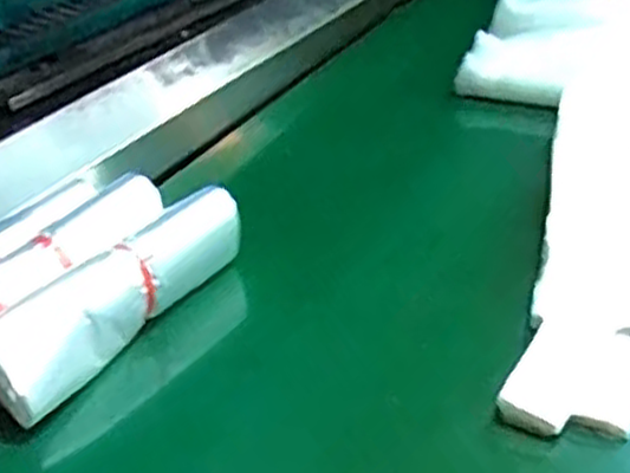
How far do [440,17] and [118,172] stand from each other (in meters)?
0.551

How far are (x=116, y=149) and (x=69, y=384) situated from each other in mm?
219

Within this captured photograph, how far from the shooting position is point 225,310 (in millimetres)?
636

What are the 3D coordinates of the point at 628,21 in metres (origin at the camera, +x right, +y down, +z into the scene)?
(0.302, -0.207, 0.884)

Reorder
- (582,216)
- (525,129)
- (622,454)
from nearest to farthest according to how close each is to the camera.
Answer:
(622,454) → (582,216) → (525,129)

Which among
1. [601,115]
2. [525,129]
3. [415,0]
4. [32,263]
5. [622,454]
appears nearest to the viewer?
[622,454]

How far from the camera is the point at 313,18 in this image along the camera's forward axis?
0.901 meters

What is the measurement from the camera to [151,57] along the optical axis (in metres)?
0.778

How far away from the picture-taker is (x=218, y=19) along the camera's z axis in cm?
84.6

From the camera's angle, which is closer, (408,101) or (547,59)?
(547,59)

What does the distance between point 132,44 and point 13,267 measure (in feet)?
0.924

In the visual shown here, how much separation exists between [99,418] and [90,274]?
91mm

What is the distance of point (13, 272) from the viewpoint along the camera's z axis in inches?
21.74

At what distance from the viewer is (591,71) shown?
79.1 cm

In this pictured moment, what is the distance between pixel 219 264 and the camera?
2.055 feet

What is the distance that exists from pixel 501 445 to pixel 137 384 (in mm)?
233

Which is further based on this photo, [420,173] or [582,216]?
[420,173]

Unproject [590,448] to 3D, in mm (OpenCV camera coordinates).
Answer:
(148, 114, 490)

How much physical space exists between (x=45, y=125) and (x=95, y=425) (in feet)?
0.757

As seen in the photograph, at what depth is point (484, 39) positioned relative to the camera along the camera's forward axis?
876 mm

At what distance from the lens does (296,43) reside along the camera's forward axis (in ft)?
2.876

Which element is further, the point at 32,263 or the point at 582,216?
the point at 582,216

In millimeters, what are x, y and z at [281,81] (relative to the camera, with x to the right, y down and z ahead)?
(-32, -150, 869)
